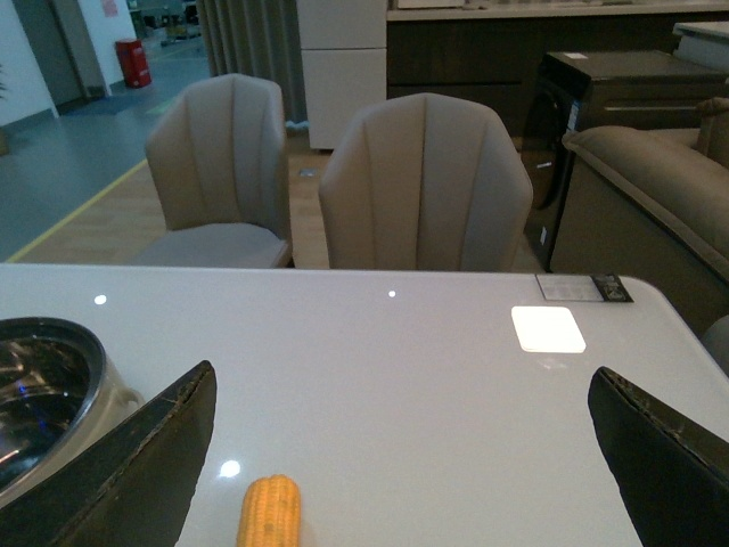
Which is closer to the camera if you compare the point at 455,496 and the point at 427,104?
Pretty sure it's the point at 455,496.
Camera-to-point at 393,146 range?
Roughly 101.3 cm from the viewpoint.
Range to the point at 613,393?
It's 9.2 cm away.
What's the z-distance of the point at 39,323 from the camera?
Approximately 45.1 cm.
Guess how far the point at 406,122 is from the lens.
I'd say 100.5 cm.
